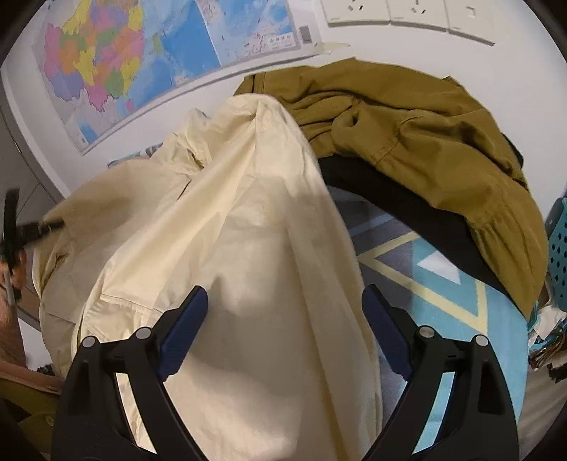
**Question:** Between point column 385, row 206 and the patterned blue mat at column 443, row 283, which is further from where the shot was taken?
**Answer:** point column 385, row 206

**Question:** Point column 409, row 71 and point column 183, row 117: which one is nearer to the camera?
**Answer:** point column 409, row 71

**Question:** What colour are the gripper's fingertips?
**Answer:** Black

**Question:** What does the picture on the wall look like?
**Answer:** It looks like a map with multicoloured patches on a blue background.

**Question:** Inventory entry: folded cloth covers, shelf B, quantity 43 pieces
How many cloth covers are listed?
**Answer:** 43 pieces

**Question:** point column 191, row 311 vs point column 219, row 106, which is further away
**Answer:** point column 219, row 106

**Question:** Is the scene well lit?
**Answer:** Yes, the scene is bright enough to see the objects clearly.

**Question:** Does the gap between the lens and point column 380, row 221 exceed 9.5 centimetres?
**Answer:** Yes.

